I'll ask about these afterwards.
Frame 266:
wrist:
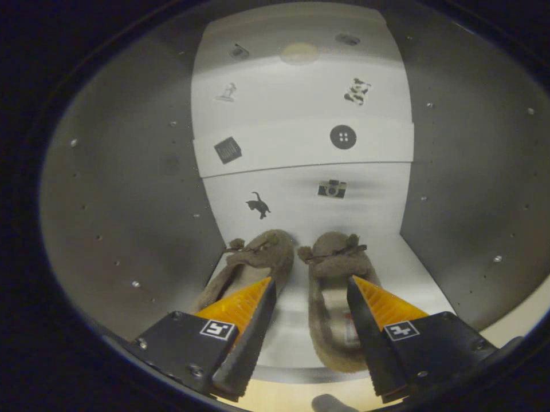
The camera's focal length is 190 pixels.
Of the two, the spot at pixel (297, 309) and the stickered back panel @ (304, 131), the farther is the stickered back panel @ (304, 131).
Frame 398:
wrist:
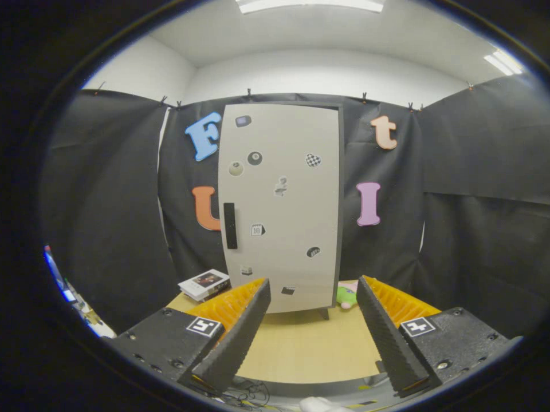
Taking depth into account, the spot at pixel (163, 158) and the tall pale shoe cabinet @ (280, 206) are 113 centimetres apart.
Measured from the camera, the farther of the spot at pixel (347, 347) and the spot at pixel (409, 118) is the spot at pixel (409, 118).
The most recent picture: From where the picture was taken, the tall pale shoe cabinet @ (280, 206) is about 52 centimetres away.
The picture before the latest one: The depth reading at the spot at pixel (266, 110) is 24 centimetres.
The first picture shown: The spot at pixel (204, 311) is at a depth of 9 centimetres.
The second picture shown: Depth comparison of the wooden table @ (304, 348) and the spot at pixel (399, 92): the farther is the spot at pixel (399, 92).
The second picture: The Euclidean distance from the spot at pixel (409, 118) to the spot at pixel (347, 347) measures 160 centimetres.
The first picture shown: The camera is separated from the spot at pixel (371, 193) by 27 centimetres.
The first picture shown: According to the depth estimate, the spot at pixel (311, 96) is 22 centimetres from the camera.
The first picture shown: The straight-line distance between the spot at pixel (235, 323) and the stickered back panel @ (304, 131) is 26 centimetres.
